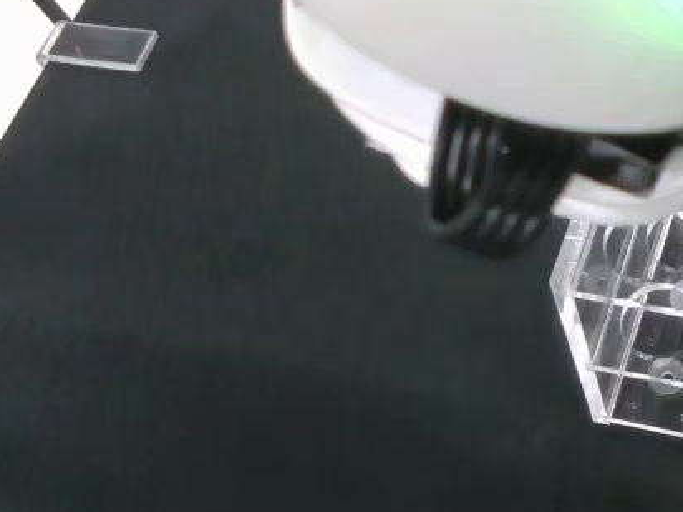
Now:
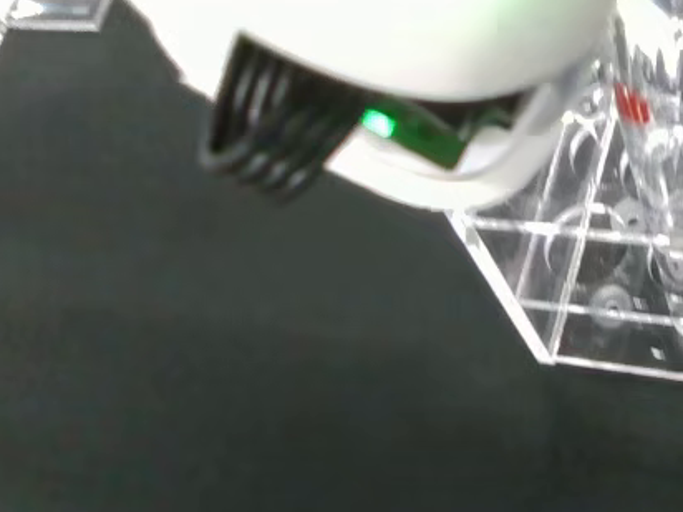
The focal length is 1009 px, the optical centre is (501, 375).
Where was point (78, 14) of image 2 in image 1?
[119, 55]
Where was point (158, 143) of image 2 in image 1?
[191, 180]
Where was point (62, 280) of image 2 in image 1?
[89, 302]
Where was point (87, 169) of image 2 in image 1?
[120, 199]
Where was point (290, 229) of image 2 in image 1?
[315, 271]
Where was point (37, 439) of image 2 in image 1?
[56, 452]
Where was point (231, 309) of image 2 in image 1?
[254, 341]
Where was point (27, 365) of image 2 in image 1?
[50, 380]
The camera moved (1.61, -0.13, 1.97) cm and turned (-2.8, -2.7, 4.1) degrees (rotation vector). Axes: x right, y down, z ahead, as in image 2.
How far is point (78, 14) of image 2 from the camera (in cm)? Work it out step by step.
In image 1: (119, 55)
Lens distortion: small
With the camera's turn undone = (119, 55) rotated by (2.8, 2.7, -4.1) degrees = (143, 33)
Shift in x = 143 - 78 = 65 px
Pixels from centre = 143 - 501 = -358 px
Depth = (focal length * move right - pixels from centre * move ahead) / shift = (1009 * 1.61 - (-358) * 1.97) / 65 = (1624.49 - (-705.26)) / 65 = 2329.75 / 65 = 35.8 cm
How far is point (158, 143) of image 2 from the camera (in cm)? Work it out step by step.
In image 1: (191, 180)
Lens distortion: small
With the camera's turn undone = (191, 180) rotated by (2.8, 2.7, -4.1) degrees = (225, 152)
Shift in x = 225 - 158 = 67 px
Pixels from centre = 225 - 501 = -276 px
Depth = (focal length * move right - pixels from centre * move ahead) / shift = (1009 * 1.61 - (-276) * 1.97) / 67 = (1624.49 - (-543.72)) / 67 = 2168.21 / 67 = 32.4 cm
